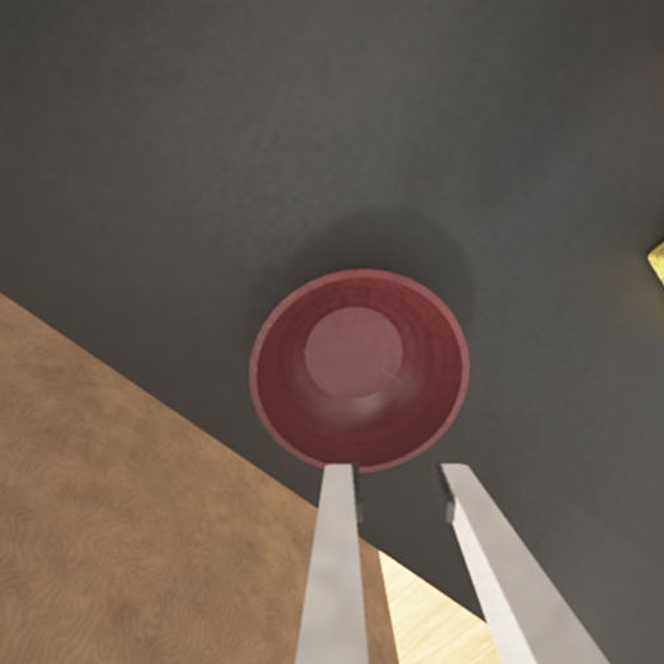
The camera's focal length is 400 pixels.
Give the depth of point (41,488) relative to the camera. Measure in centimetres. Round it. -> 36 cm.
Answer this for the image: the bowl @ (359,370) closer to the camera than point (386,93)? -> No.
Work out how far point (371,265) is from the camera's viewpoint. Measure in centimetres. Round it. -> 19 cm.
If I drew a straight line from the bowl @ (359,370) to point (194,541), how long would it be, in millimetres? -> 345 mm.
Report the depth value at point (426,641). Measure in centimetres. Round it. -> 131 cm.
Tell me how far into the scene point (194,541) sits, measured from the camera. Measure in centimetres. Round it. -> 42 cm.
